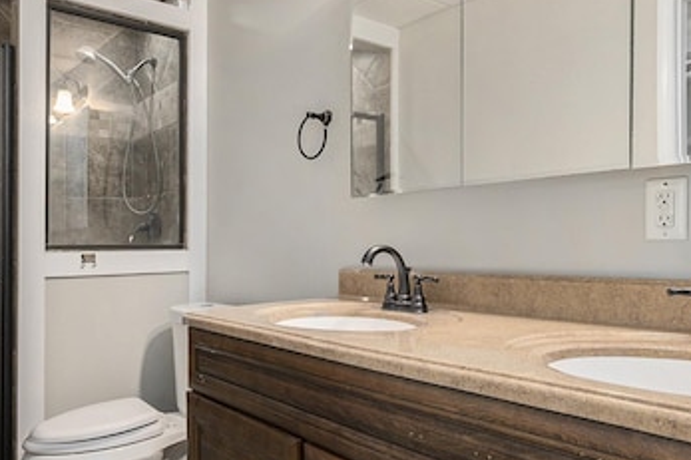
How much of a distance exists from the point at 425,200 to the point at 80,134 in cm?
155

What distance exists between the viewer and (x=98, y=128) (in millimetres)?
2497

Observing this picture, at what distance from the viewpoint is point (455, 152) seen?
5.25 feet

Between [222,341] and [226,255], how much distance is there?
1.25m

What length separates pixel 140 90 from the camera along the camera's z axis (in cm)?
261

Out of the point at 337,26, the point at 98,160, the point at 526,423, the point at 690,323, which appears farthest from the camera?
the point at 98,160

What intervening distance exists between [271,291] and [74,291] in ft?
2.65

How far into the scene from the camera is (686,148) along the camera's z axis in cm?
115

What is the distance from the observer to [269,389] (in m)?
1.18

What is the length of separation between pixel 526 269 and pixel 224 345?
742mm

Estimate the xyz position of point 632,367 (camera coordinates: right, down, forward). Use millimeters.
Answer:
(478, 230, 986)

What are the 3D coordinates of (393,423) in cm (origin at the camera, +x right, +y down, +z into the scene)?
(7, 30, 90)

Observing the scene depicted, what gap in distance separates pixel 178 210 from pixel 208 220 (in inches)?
5.6

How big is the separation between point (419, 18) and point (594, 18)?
54cm

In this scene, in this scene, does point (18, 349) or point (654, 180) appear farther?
point (18, 349)

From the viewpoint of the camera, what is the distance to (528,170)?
55.9 inches

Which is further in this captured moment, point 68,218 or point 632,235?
point 68,218

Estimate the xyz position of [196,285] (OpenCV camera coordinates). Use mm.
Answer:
(-684, 255, 2684)

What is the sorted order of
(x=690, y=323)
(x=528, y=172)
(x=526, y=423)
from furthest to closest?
(x=528, y=172), (x=690, y=323), (x=526, y=423)

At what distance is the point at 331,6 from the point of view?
2.05 metres

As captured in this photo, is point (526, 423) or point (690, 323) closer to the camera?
point (526, 423)

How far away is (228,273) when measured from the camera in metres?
2.54

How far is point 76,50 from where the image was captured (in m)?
2.44
